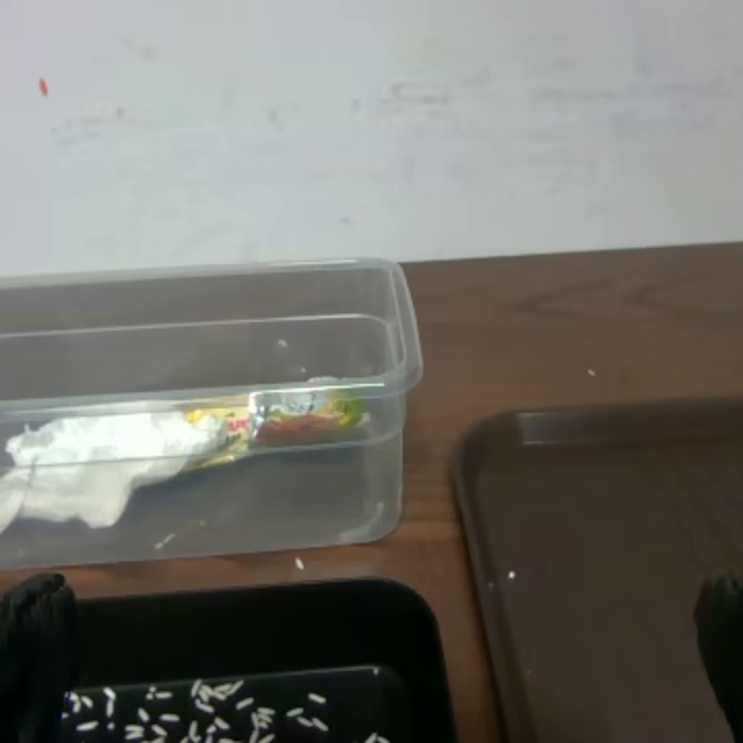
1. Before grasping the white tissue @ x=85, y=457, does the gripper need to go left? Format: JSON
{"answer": true}
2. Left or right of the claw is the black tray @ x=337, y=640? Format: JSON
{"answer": "left"}
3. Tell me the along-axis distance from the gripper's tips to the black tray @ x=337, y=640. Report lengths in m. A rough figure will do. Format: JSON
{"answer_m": 0.12}
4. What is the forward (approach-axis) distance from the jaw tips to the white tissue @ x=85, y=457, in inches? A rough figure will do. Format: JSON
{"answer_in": 6}
